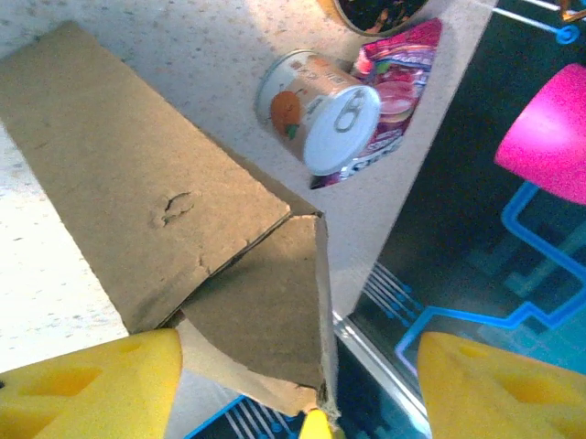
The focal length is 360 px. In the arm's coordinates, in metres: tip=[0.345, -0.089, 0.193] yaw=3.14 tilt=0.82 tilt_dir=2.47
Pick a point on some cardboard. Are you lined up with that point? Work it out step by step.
Cardboard: at (169, 219)
Where the gripper would land if lowered vertically: (297, 349)
Gap right in the picture ≈ -0.007 m
Gap up in the picture ≈ 0.013 m
Picture right, in the arm's axes = (cos(yaw), sin(yaw)) = (cos(3.14), sin(3.14)) = (-1.000, 0.002)
Picture up, in the arm's axes = (-sin(yaw), cos(yaw)) = (-0.002, -1.000)
Move = gap right × picture right + gap up × picture up = -0.007 × (-1.000, 0.002) + 0.013 × (-0.002, -1.000) = (0.007, -0.013) m
Goal = tip + move = (0.345, -0.089) + (0.007, -0.013) = (0.352, -0.102) m
Distance to move = √(0.007² + (-0.013)²) = 0.015 m
Lined up (within 0.02 m)? 0.015 < 0.02, so yes
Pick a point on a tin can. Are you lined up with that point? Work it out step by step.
Tin can: at (320, 110)
Where the gripper would land if lowered vertically: (297, 349)
Gap right in the picture ≈ 0.120 m
Gap up in the picture ≈ -0.052 m (measured in the arm's xy plane; from this camera angle, the point appears above the landing spot)
Picture right, in the arm's axes = (cos(yaw), sin(yaw)) = (cos(3.14), sin(3.14)) = (-1.000, 0.002)
Picture up, in the arm's axes = (-sin(yaw), cos(yaw)) = (-0.002, -1.000)
Move = gap right × picture right + gap up × picture up = 0.120 × (-1.000, 0.002) + (-0.052) × (-0.002, -1.000) = (-0.120, 0.052) m
Goal = tip + move = (0.345, -0.089) + (-0.120, 0.052) = (0.225, -0.037) m
Distance to move = √((-0.120)² + 0.052²) = 0.131 m
Lined up (within 0.02 m)? 0.131 ≥ 0.02, so no
